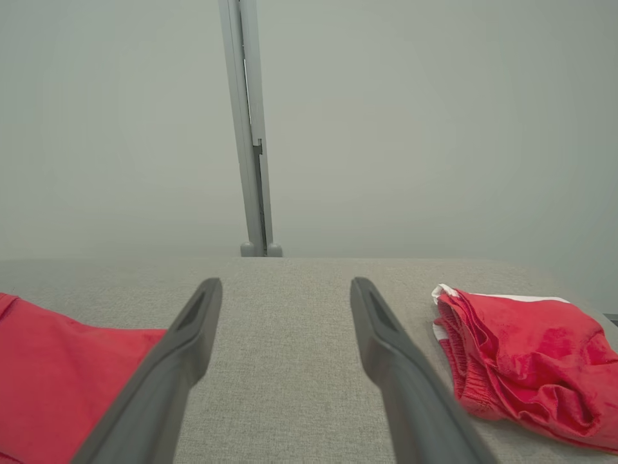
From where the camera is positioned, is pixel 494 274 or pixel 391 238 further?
pixel 391 238

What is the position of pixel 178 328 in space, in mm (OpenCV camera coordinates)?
(-35, 26, 79)

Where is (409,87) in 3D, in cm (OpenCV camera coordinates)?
(19.8, -28.6, 67.6)

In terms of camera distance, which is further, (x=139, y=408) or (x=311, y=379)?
(x=311, y=379)

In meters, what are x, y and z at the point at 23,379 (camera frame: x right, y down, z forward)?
(-0.237, 0.122, 0.228)

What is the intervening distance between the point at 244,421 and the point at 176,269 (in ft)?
0.976

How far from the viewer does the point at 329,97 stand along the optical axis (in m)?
0.692

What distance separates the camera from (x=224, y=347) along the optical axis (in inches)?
12.21

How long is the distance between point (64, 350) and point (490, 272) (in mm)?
527

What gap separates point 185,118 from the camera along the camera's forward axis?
726mm

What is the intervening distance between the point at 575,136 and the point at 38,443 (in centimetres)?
94.6

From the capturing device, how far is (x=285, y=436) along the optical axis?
0.759 ft

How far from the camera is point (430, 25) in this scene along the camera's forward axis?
24.86 inches

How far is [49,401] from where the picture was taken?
21.7 cm

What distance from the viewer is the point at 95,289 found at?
1.374ft

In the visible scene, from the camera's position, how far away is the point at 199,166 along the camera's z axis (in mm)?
771

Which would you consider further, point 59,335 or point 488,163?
point 488,163

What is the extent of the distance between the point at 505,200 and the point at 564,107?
0.662 ft

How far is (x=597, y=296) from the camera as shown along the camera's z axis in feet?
2.704

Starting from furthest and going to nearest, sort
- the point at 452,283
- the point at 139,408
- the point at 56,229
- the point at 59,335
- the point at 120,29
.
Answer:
the point at 56,229, the point at 120,29, the point at 452,283, the point at 59,335, the point at 139,408

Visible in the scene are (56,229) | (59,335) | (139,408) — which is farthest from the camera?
(56,229)

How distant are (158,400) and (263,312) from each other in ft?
1.023

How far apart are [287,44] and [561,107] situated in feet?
1.813
